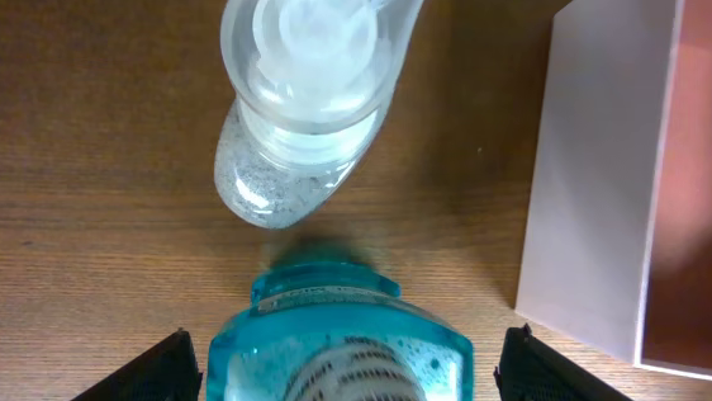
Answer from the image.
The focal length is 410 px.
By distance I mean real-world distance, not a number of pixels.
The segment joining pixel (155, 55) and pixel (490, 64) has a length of 19.9 centimeters.
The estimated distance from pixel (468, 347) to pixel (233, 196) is 8.7 centimeters.
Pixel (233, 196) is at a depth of 13.8 centimeters.
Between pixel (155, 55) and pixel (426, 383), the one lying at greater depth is pixel (155, 55).
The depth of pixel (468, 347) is 11.5 centimeters.
